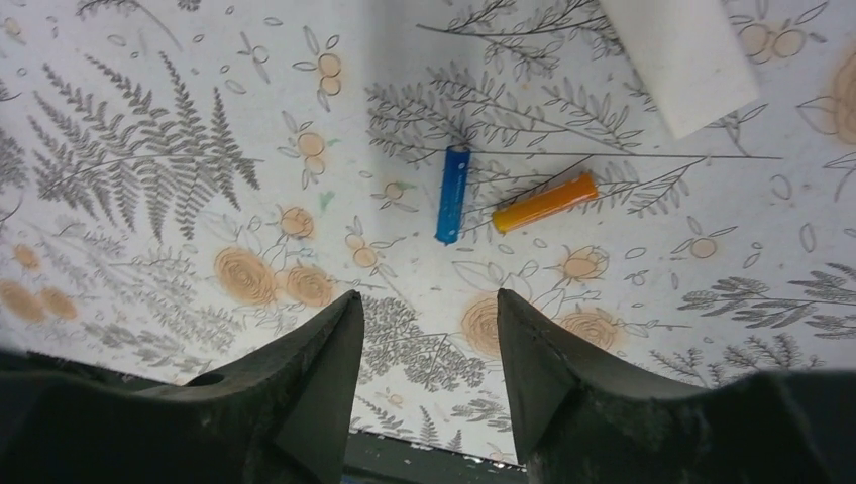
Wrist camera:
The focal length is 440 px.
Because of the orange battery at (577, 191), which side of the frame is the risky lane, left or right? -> right
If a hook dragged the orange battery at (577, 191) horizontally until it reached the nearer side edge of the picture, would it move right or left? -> right
